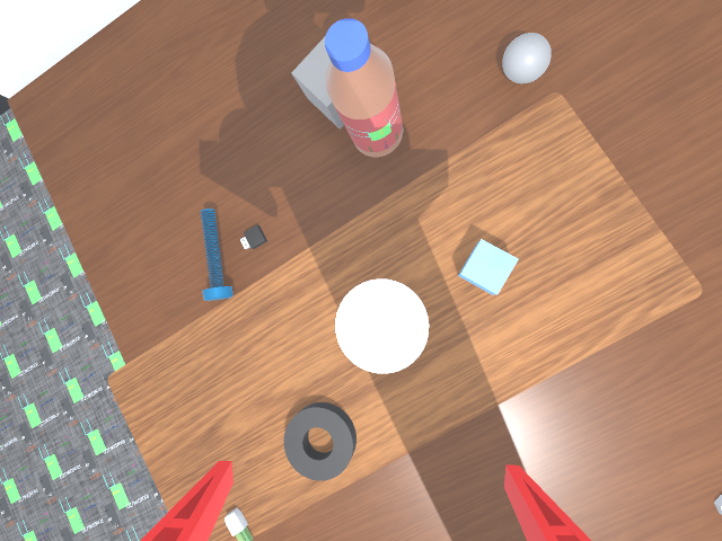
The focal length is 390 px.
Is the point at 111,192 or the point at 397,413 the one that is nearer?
the point at 397,413

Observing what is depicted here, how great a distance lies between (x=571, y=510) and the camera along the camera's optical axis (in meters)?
0.36

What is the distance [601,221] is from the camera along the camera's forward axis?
1.216ft

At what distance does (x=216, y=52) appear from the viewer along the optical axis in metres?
0.46

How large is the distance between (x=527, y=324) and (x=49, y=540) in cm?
152.9

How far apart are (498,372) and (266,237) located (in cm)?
28.0

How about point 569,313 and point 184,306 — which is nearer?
point 569,313

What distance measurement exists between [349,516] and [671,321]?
365 mm

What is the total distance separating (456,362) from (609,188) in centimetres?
22.2

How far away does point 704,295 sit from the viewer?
35.4 centimetres

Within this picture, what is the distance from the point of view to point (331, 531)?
0.40 m

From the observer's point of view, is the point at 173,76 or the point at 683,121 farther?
the point at 173,76

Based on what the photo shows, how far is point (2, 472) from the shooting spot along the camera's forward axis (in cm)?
119.4

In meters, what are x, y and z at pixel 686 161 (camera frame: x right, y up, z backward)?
(0.303, 0.101, -0.362)

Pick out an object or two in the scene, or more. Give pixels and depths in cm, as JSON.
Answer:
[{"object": "plug", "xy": [253, 238], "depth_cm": 42.6}, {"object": "bottle", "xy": [362, 88], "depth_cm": 29.1}, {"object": "bolt", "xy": [213, 258], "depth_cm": 41.8}, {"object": "ball", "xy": [527, 58], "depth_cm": 35.3}, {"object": "block", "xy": [487, 267], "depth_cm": 35.2}, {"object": "coaster", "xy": [381, 326], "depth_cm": 39.9}]

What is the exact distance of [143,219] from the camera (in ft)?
1.51

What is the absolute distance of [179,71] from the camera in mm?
463

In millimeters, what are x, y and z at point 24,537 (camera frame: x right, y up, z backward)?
(-1011, -801, -1168)
